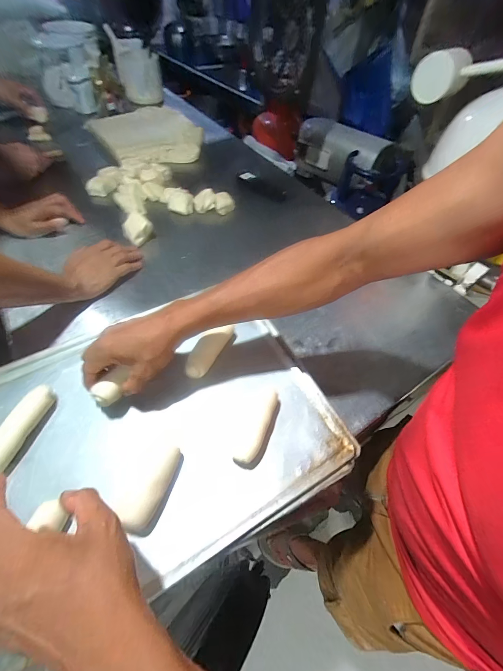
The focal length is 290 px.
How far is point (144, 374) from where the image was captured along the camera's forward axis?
35.0cm

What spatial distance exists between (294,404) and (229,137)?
3.474 ft

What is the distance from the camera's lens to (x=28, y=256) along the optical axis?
0.684 metres

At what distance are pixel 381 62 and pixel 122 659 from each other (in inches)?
65.32

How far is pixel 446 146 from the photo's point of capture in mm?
686

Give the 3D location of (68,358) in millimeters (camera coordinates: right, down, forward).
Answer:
(-270, 34, 432)

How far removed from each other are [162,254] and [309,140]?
40.66 inches

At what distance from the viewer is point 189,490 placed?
0.348m

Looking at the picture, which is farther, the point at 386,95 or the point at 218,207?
the point at 386,95

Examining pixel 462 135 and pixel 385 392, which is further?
pixel 462 135

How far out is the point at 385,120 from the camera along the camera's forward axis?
125.4cm

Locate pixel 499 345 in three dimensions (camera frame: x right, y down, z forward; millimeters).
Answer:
(177, 7, 209)

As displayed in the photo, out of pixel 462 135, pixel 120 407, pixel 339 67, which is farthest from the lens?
pixel 339 67

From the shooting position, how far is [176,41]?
79.23 inches

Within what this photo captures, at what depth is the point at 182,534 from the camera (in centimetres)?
31.8

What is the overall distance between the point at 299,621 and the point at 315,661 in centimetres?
9.2

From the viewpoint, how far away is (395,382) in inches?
20.89

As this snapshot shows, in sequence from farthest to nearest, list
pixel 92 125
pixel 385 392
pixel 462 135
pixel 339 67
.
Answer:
pixel 339 67 → pixel 92 125 → pixel 462 135 → pixel 385 392

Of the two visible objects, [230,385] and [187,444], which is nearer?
[187,444]

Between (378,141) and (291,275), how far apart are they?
4.358ft

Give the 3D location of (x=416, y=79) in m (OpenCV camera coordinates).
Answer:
(0.402, -0.622, 0.713)

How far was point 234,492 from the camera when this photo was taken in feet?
1.137

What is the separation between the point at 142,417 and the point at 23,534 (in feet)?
0.640
